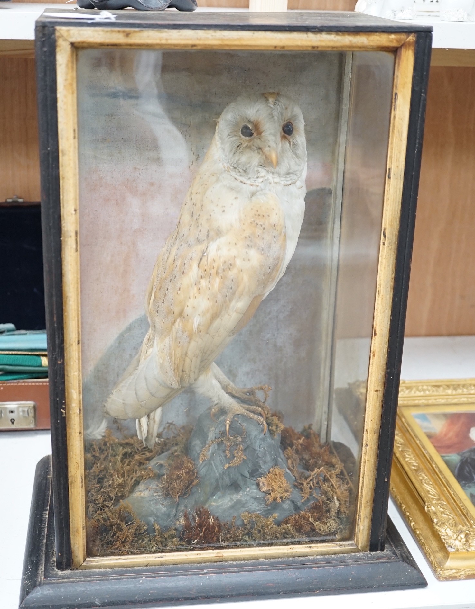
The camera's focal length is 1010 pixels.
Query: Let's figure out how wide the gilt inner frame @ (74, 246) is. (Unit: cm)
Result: 29.4 cm
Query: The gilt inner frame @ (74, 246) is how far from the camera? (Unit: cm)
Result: 89.0 cm
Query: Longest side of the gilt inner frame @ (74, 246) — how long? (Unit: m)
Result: 0.474 m
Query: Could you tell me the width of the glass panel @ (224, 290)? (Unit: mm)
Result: 273 mm
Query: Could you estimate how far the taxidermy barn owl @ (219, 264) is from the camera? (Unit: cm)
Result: 93.5 cm
